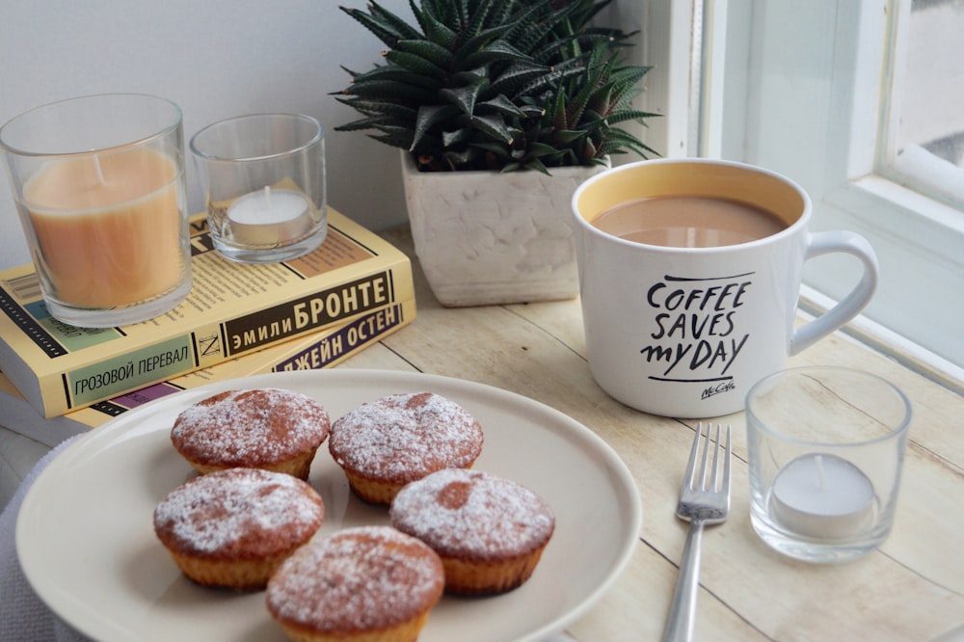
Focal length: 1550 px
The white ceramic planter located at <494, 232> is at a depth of 732 mm.
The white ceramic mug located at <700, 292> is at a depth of 617 mm.
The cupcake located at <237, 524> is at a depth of 548 mm.
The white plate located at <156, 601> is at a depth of 551 mm.
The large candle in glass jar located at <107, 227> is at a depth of 680 mm.
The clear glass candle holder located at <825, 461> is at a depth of 584 mm.
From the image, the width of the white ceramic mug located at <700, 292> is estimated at 121 mm.
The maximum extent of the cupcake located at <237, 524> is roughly 60 mm.
